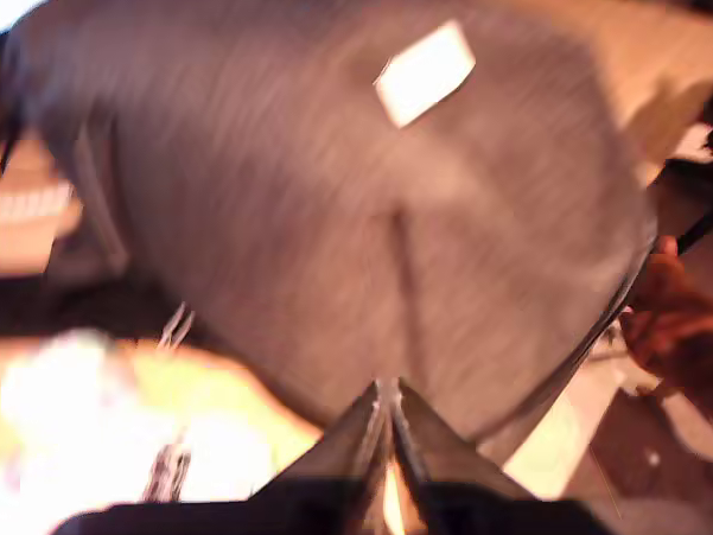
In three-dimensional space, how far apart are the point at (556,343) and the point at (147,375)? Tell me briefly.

~27.2 cm

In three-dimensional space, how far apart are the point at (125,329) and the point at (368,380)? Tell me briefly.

~21.6 cm

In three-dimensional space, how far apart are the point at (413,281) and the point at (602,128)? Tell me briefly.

~16.3 cm

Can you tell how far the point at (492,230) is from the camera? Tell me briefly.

Roughly 26.8 cm from the viewpoint.

